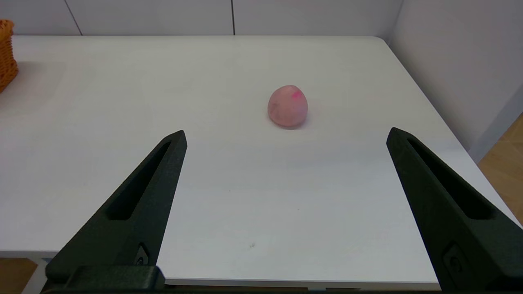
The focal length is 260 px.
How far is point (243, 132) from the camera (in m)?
0.38
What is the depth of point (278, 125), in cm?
39.4
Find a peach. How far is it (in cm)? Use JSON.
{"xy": [287, 106], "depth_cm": 37.2}
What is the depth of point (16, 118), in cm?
41.5
